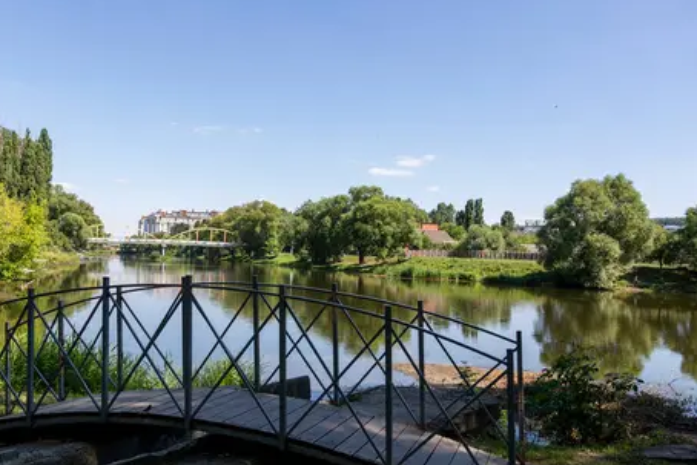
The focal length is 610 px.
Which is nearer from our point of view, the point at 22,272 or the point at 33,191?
the point at 22,272

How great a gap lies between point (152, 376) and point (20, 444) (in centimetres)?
664

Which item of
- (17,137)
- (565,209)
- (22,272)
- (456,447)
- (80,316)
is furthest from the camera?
(17,137)

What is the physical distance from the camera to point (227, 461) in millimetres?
5812

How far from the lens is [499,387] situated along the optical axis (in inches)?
551

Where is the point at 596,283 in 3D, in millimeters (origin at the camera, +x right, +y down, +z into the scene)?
(17470, 3627, 44656)

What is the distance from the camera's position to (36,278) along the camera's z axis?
135 ft

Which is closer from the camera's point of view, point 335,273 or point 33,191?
point 33,191

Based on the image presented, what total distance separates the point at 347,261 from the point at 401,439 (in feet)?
216

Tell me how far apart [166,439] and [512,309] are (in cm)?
2880

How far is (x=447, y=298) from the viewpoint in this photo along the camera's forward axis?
38.9 meters

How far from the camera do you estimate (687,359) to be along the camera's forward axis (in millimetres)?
19762

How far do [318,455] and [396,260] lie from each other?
59933 mm

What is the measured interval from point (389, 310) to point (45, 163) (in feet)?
214

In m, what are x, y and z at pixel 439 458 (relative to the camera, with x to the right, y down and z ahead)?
(0.80, 2.00, 5.42)

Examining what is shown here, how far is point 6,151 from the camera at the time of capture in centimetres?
5112

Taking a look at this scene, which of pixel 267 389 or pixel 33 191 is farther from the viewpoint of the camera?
pixel 33 191

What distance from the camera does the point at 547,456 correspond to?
6.77 meters

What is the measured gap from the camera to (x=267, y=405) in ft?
20.8

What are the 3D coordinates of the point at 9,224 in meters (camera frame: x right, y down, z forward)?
(-20.12, -0.46, 35.29)

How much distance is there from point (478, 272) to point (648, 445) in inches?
1849

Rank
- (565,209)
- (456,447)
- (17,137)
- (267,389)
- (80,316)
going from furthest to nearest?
1. (17,137)
2. (565,209)
3. (80,316)
4. (267,389)
5. (456,447)

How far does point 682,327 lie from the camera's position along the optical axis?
27337mm
